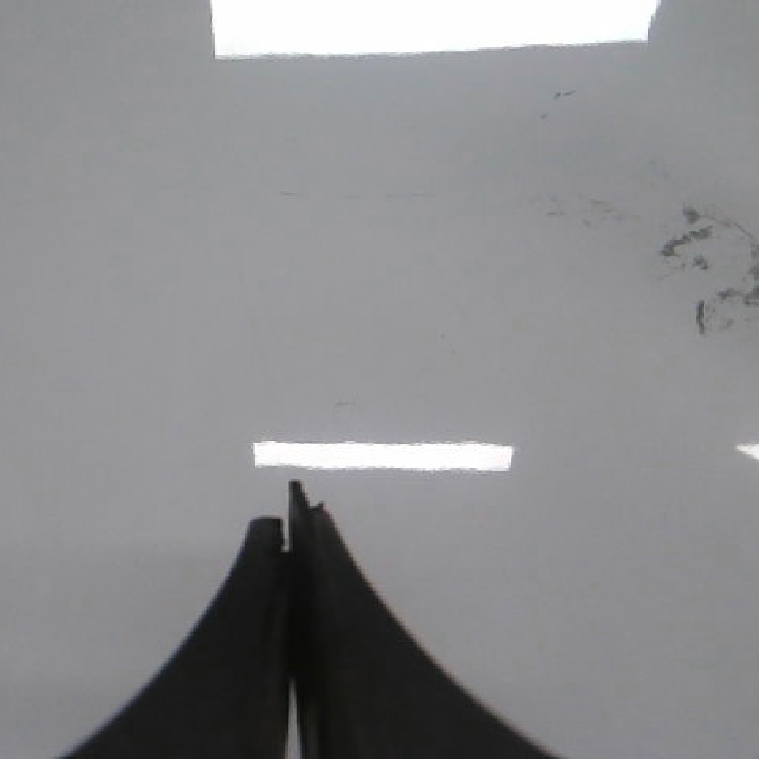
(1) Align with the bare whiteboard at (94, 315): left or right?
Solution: left
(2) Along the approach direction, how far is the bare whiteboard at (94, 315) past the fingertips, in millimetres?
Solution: 240
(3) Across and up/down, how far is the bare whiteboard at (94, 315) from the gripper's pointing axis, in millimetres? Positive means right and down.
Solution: -89, 34
